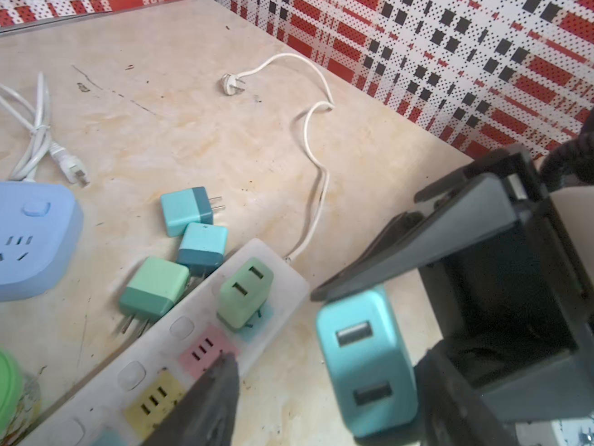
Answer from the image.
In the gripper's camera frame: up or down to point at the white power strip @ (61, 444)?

Down.

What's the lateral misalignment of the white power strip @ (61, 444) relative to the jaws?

Left by 165 millimetres.

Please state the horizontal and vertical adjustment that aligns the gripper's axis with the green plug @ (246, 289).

Left by 62 millimetres and down by 79 millimetres.

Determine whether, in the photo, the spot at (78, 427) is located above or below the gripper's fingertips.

Below.

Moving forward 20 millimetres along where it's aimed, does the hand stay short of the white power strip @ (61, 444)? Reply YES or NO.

YES.

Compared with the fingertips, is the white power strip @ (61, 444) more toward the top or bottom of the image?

Bottom.

